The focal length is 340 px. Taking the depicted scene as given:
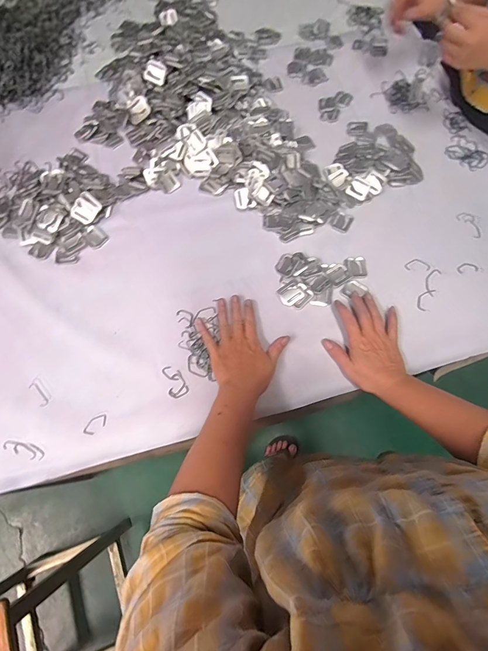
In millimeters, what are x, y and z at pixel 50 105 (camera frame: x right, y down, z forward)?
(-402, -458, 709)

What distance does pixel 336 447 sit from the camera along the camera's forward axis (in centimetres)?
117.7

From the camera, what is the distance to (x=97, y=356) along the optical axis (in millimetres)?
532

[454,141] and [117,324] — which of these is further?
[454,141]

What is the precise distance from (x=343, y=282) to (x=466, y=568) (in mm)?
431

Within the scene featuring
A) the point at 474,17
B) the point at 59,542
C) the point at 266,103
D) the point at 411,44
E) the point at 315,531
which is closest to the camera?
the point at 315,531

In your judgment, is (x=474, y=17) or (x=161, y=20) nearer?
(x=474, y=17)

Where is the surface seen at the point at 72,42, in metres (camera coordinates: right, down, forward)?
(-0.392, -0.646, 0.778)

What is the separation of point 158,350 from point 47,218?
310 millimetres

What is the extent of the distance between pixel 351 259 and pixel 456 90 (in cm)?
44.6

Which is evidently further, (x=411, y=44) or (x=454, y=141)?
(x=411, y=44)

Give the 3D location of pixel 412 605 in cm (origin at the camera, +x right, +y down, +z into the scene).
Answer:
(9.0, 14.8, 18.1)

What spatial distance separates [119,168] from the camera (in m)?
0.662

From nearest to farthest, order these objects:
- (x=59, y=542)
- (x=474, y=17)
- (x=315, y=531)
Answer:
(x=315, y=531) → (x=474, y=17) → (x=59, y=542)

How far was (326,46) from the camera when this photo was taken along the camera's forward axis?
0.752 metres

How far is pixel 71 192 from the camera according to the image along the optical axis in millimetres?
585

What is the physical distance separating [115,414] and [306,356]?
0.302 metres

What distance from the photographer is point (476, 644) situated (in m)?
0.162

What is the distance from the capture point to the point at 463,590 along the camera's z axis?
0.189m

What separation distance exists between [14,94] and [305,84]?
60.7 centimetres

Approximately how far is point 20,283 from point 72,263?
0.089 m

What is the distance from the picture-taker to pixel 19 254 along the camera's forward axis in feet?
1.935

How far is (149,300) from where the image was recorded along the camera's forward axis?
56.8cm
